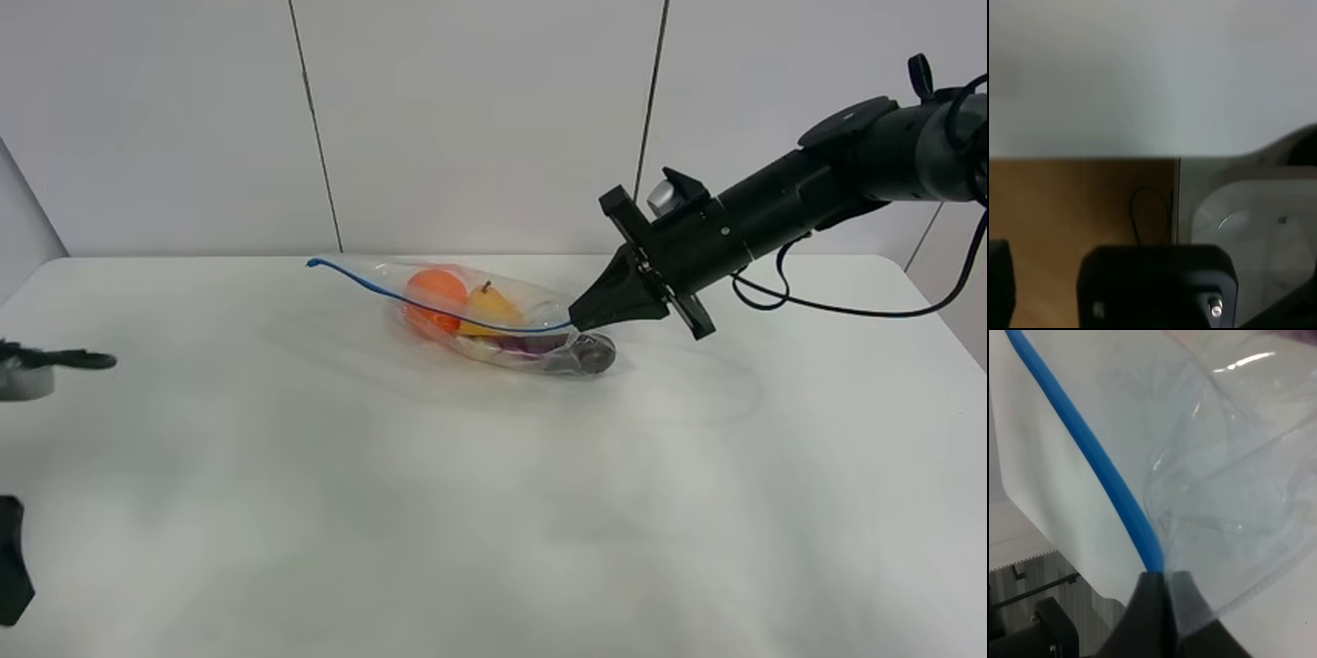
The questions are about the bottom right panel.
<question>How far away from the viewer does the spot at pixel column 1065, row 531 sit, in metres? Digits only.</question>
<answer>0.552</answer>
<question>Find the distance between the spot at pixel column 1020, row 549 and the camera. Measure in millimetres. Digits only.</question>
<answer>1425</answer>
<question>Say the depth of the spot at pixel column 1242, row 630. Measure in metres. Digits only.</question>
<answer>0.309</answer>
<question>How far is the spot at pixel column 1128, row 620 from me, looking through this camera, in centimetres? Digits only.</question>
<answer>8.9</answer>
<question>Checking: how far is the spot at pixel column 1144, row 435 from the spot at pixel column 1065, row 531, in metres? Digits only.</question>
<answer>0.241</answer>
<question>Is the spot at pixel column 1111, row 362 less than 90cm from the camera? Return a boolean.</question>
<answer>True</answer>
